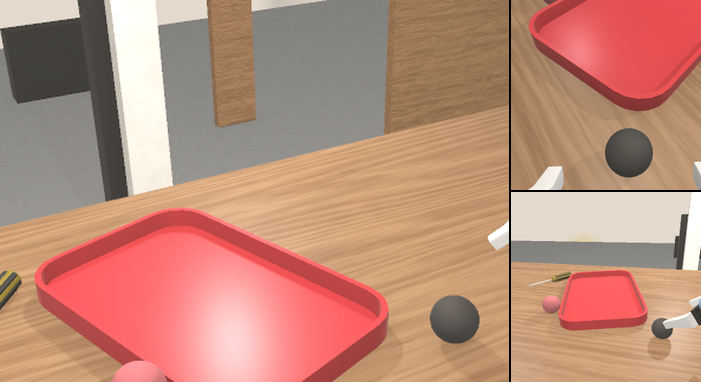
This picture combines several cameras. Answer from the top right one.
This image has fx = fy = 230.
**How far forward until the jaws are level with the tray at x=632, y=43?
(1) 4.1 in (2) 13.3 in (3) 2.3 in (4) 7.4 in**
4

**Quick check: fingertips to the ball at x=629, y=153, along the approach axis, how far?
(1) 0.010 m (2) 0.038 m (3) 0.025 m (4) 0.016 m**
2

